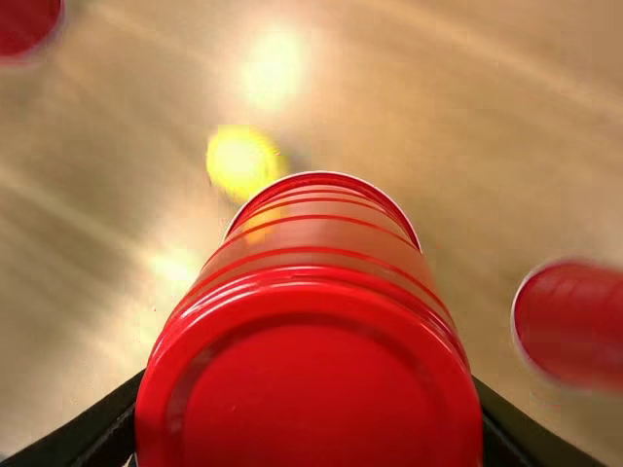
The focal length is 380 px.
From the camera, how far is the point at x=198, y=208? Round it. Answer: It's about 12 inches away.
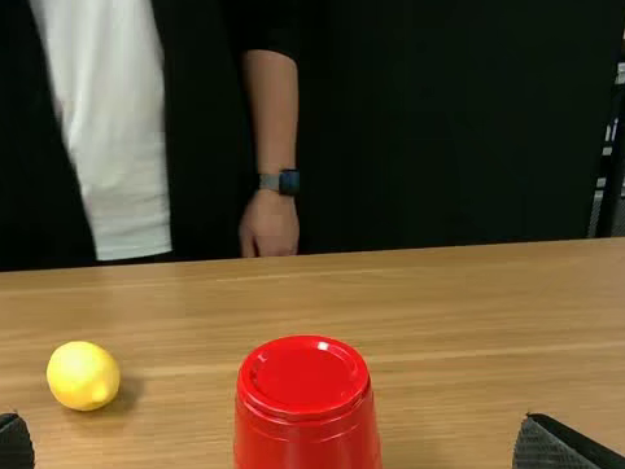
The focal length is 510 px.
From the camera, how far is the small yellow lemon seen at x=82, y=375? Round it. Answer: It's about 14 inches away.
